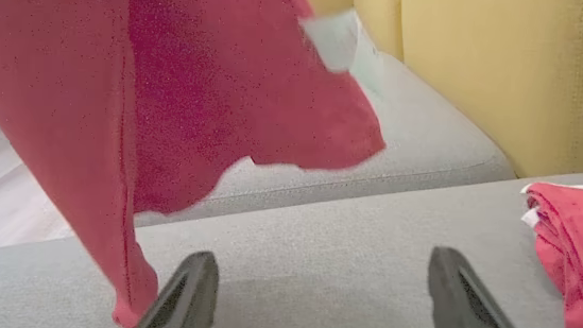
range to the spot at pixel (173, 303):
9.6 cm.
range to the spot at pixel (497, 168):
68.0 cm.
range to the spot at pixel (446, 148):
69.8 cm.
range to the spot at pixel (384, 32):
180.8 cm.
